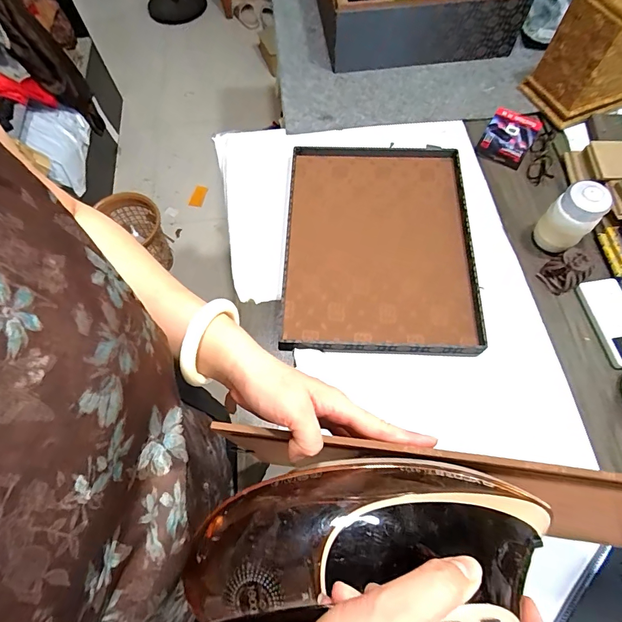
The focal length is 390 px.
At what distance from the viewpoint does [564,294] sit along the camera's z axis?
71.8 centimetres

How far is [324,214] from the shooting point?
2.612 feet

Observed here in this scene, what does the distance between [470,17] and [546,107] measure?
0.271 metres

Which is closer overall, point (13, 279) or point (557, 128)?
point (13, 279)

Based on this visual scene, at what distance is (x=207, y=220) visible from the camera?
1.739 metres

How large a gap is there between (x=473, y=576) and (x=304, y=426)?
131mm

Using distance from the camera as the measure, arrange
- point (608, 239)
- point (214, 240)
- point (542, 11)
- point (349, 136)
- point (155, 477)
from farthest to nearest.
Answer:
point (214, 240), point (542, 11), point (349, 136), point (608, 239), point (155, 477)

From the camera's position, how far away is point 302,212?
2.594 ft

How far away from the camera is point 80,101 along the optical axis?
1.366m

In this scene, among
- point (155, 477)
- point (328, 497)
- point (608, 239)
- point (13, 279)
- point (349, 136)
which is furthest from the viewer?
point (349, 136)

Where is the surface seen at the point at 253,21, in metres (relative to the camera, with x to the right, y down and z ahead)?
(-0.343, -1.722, 2.306)

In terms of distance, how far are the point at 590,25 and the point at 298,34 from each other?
68.0cm

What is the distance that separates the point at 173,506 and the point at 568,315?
2.406 feet

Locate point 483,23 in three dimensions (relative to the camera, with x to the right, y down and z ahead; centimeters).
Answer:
(40.2, -67.4, 90.7)

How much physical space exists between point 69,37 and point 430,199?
1.615 metres

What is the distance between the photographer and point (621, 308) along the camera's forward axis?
69.2 centimetres

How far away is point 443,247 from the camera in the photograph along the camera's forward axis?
0.742 meters

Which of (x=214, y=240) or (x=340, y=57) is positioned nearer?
(x=340, y=57)

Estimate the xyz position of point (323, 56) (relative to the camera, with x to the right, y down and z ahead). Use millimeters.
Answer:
(30, -635, 966)

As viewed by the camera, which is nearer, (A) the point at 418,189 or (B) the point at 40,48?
(A) the point at 418,189

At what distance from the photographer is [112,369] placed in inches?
7.61

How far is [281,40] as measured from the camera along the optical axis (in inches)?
40.83

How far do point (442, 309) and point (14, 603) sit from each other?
661 mm
